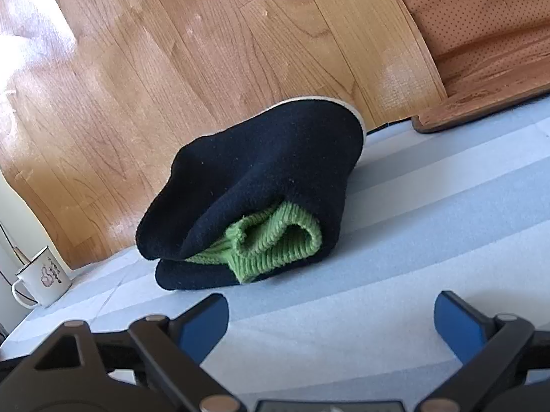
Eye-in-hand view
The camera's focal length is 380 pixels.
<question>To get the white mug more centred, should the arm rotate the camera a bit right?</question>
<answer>no</answer>
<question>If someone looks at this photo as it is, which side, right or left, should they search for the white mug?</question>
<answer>left</answer>
